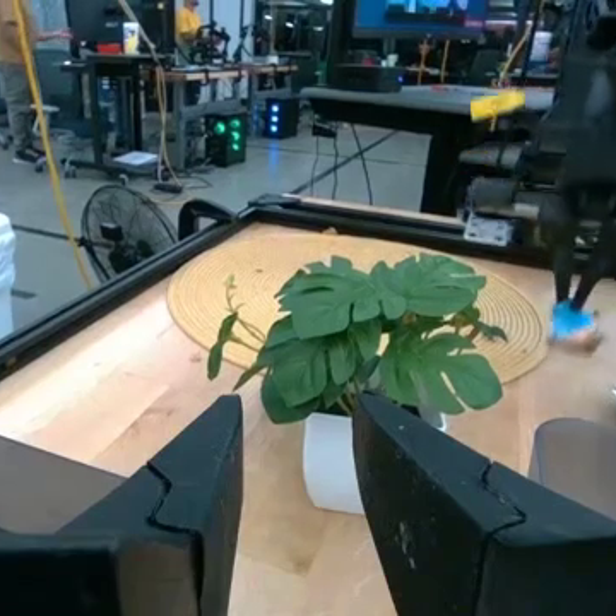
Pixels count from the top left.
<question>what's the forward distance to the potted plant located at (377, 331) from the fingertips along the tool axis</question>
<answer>0.118 m.</answer>
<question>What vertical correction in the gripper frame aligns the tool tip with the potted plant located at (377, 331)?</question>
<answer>Down 0.030 m.</answer>
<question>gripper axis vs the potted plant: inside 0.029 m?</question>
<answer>No.</answer>
